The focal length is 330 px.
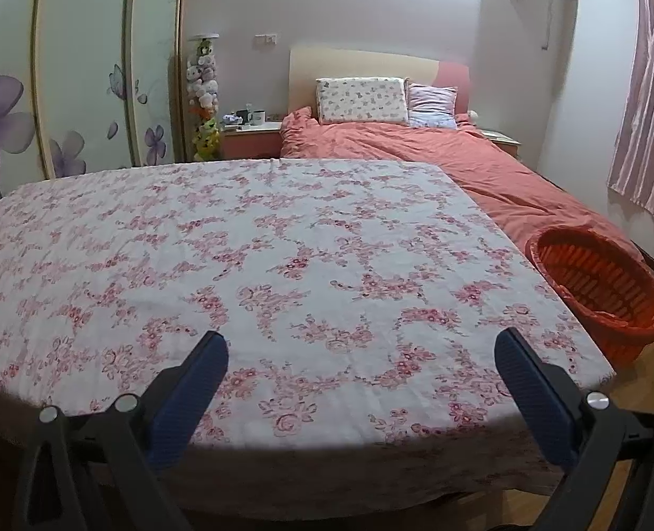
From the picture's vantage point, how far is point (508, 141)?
2250 millimetres

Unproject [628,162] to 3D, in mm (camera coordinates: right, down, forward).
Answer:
(2344, -779, 1619)

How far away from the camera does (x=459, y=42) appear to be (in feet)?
6.701

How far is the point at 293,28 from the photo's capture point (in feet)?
6.268

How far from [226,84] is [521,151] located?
277.9 centimetres

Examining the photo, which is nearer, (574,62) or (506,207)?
(506,207)

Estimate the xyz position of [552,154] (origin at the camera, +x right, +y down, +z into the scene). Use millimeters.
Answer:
(2236, -1091, 2530)

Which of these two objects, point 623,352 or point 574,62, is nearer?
point 623,352

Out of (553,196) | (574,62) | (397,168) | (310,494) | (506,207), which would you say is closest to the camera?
(310,494)

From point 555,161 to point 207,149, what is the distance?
3.169 m

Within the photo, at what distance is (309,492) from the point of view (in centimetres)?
21.3

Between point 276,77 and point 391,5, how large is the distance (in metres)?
1.066

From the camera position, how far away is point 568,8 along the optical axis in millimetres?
1709

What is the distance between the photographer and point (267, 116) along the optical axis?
2277 millimetres

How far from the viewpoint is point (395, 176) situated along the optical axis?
584 millimetres

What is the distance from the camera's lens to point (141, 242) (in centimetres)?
37.6

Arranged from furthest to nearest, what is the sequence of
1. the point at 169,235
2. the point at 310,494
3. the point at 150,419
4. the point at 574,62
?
the point at 574,62 > the point at 169,235 > the point at 310,494 > the point at 150,419

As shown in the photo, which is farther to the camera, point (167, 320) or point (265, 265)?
point (265, 265)

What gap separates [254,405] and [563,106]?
3485 mm

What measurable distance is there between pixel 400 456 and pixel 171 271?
288 mm

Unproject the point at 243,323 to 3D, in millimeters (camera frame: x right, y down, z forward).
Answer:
(-74, 51, 276)

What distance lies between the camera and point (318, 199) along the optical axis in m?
0.487

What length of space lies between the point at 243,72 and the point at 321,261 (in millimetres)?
2311
